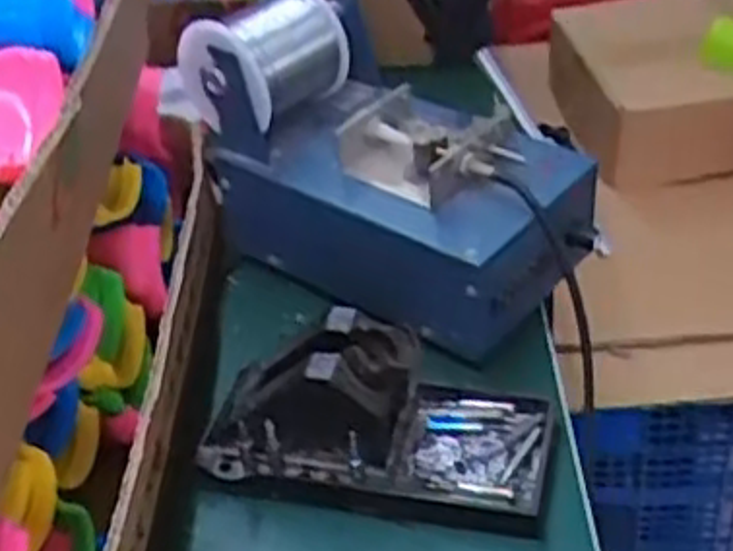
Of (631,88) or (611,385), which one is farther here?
(631,88)

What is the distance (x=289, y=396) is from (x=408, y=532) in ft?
0.269

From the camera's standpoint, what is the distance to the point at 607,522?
0.986m

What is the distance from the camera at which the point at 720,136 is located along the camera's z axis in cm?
94.7

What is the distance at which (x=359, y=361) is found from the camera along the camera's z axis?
46.4 cm

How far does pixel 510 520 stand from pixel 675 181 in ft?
1.900

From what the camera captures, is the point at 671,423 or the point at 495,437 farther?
the point at 671,423

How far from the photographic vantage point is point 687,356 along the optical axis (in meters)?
0.808

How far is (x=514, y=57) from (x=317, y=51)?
609 mm

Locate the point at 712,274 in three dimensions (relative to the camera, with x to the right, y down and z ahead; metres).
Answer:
(0.269, -0.001, 0.846)

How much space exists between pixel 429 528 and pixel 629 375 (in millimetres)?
362

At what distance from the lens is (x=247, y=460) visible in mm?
496

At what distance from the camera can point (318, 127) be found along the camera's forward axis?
610mm

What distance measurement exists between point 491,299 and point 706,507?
535 mm

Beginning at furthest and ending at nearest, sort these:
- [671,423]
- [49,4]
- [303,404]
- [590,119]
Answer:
[590,119], [671,423], [303,404], [49,4]

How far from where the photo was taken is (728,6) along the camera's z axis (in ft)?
3.257

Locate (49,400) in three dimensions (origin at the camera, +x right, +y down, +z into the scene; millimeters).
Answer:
(-131, 52, 453)

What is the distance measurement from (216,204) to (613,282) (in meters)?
0.338

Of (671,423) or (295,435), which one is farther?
(671,423)

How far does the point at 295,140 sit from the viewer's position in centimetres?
59.9

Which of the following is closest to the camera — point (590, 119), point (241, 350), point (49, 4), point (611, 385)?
point (49, 4)

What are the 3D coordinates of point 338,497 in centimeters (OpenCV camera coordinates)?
(-1.3, 10.0, 48.7)

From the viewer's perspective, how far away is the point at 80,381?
1.575 feet
